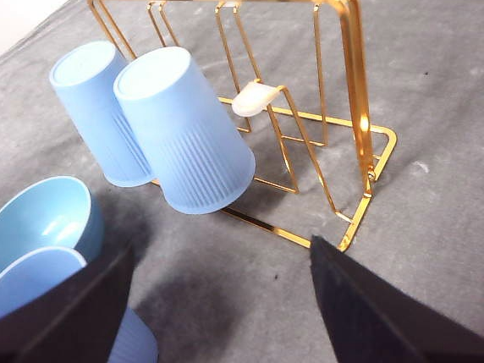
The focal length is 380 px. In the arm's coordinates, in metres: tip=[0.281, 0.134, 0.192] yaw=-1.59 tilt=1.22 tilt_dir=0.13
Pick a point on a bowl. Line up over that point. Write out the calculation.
Bowl: pixel (34, 226)
Going straight down, the gripper lands: below the picture
Gap right in the picture: about -0.244 m
Gap up in the picture: about 0.159 m
Picture right, in the arm's axes = (cos(yaw), sin(yaw)) = (cos(-1.59), sin(-1.59)) = (-0.019, -1.000)
Picture up, in the arm's axes = (-sin(yaw), cos(yaw)) = (1.000, -0.019)
Move = gap right * picture right + gap up * picture up = -0.244 * (-0.019, -1.000) + 0.159 * (1.000, -0.019) = (0.164, 0.241) m
Target = tip + move = (0.281, 0.134) + (0.164, 0.241) = (0.445, 0.375) m
Distance to move = sqrt(0.164^2 + 0.241^2) = 0.292 m
Lined up to begin with (within 0.02 m)? 0.292 >= 0.02, so no
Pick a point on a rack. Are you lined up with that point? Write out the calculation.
Rack: pixel (356, 84)
Going straight down, the gripper lands: below the picture
Gap right in the picture: about 0.068 m
Gap up in the picture: about 0.125 m
Picture right, in the arm's axes = (cos(yaw), sin(yaw)) = (cos(-1.59), sin(-1.59)) = (-0.019, -1.000)
Picture up, in the arm's axes = (-sin(yaw), cos(yaw)) = (1.000, -0.019)
Move = gap right * picture right + gap up * picture up = 0.068 * (-0.019, -1.000) + 0.125 * (1.000, -0.019) = (0.124, -0.070) m
Target = tip + move = (0.281, 0.134) + (0.124, -0.070) = (0.405, 0.064) m
Distance to move = sqrt(0.124^2 + (-0.070)^2) = 0.142 m
Lined up (within 0.02 m)? 0.142 >= 0.02, so no
